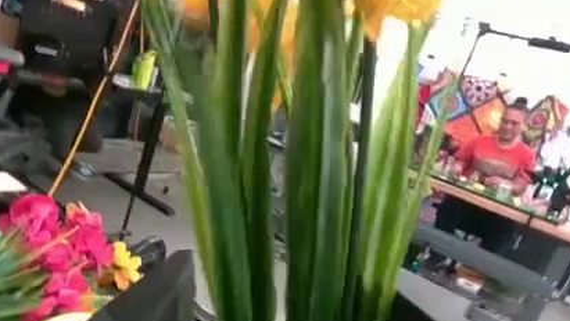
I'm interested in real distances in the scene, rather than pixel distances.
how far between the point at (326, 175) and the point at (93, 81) 231.6 centimetres
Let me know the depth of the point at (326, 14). 7.4 centimetres
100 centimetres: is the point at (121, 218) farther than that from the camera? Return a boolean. True
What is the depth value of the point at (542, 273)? 254.4 centimetres
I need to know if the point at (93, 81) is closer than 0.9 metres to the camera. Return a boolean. False
